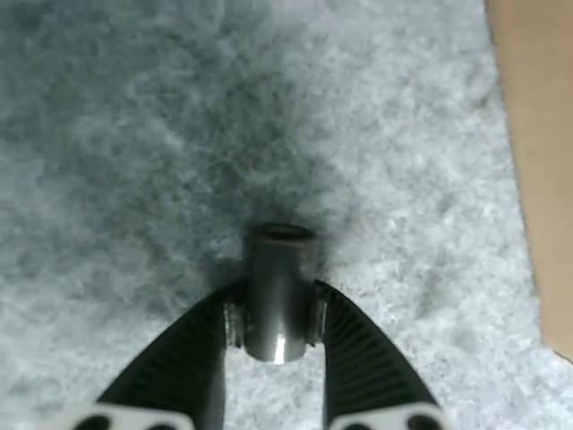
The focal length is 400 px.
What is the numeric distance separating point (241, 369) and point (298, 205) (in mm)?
67

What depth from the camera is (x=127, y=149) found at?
0.450ft

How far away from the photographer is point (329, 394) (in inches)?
3.39

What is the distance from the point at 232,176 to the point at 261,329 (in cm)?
5.7

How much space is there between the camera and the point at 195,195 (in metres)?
0.145

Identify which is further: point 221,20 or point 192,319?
point 221,20

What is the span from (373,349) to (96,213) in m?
0.103

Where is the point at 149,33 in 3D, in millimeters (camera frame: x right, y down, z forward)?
(-48, -59, 131)

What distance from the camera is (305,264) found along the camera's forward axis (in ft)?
0.377

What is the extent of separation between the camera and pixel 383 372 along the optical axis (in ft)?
0.292

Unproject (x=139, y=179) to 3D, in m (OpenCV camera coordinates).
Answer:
(-0.055, -0.013, 0.140)

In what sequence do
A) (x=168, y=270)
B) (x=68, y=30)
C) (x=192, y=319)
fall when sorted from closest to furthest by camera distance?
(x=192, y=319) → (x=68, y=30) → (x=168, y=270)

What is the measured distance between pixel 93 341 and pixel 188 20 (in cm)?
11.8

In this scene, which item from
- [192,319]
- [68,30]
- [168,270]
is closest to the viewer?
[192,319]

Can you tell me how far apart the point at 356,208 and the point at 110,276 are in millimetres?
94

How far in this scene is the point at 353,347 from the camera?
0.098 metres

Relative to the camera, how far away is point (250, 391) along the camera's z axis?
16.0cm

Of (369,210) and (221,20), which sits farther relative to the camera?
(369,210)

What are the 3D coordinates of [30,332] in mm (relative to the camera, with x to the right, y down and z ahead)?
(-95, 42, 144)

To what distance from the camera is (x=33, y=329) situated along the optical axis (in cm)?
14.4

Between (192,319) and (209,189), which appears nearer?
(192,319)

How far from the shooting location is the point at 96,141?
0.442 ft
